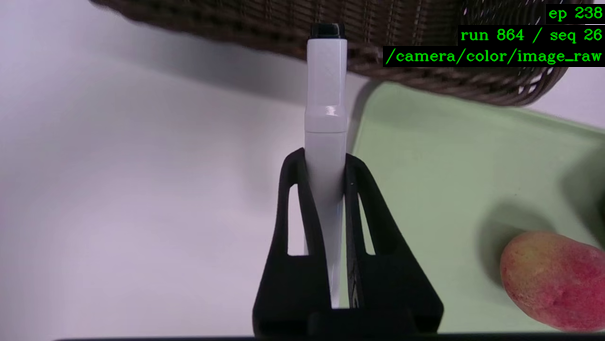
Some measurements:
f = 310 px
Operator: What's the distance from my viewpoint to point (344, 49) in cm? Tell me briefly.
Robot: Around 10.8 centimetres.
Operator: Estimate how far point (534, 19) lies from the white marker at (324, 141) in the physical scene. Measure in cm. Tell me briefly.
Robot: About 16.7 centimetres.
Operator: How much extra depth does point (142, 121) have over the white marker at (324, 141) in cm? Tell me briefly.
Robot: By about 15.4 centimetres.
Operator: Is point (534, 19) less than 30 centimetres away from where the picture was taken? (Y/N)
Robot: Y
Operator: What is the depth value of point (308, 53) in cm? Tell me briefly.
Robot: It's about 10.9 centimetres away.
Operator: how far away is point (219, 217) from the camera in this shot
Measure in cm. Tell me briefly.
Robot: 27.1 centimetres or so.
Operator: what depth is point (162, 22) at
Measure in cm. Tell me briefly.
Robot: Around 17.0 centimetres.
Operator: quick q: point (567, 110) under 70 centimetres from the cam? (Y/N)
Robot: Y
